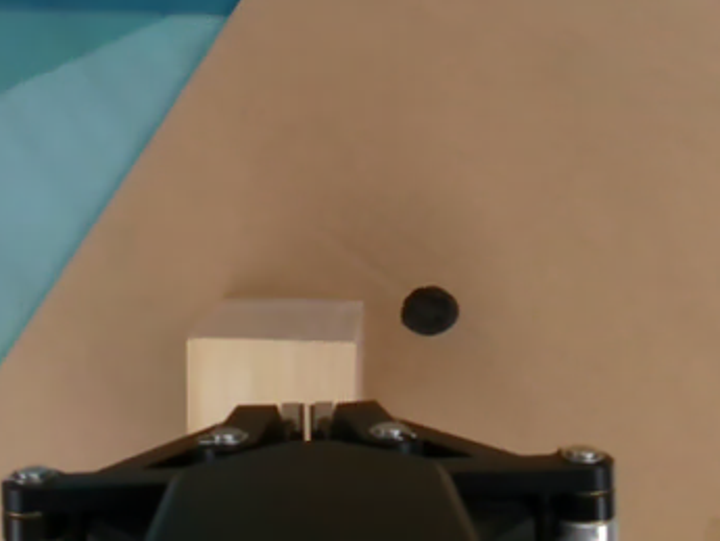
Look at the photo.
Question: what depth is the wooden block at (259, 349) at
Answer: about 326 millimeters

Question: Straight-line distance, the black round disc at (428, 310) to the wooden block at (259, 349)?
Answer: about 85 millimeters

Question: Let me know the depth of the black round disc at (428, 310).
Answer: about 380 millimeters

